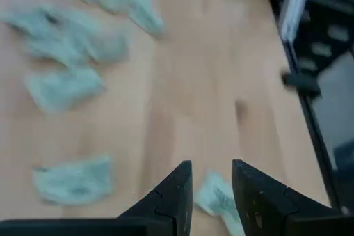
Is the fingertip distance to the black frame rail located at 313,131 shorter than 300 millimeters?
Options: No | Yes
Answer: Yes
